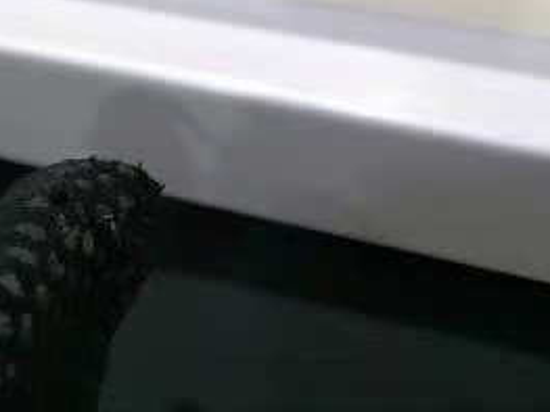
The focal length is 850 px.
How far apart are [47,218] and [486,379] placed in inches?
3.06

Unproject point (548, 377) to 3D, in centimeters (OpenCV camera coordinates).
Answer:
(4.1, 2.6, 12.9)

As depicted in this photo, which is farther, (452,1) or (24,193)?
(452,1)

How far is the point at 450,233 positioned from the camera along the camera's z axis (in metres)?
0.121

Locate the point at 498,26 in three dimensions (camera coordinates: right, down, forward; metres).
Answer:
(0.035, -0.028, 0.128)

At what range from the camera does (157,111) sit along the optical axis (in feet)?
0.410

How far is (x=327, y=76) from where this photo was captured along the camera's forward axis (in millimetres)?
119

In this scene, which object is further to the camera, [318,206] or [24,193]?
[318,206]

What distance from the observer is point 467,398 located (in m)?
0.129

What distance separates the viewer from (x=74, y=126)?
0.132 meters

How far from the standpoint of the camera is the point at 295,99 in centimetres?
11.5

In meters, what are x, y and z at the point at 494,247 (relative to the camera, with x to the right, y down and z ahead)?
(0.031, 0.006, 0.120)

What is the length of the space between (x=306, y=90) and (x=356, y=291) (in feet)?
0.133

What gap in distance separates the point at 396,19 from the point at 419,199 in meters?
0.031

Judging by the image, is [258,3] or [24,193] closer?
[24,193]

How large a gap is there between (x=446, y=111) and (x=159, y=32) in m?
0.046

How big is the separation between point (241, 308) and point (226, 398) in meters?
0.016

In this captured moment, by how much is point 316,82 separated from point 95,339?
51mm

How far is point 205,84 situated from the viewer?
0.119m

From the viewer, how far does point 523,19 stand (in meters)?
0.126

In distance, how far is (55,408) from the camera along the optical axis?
0.241ft
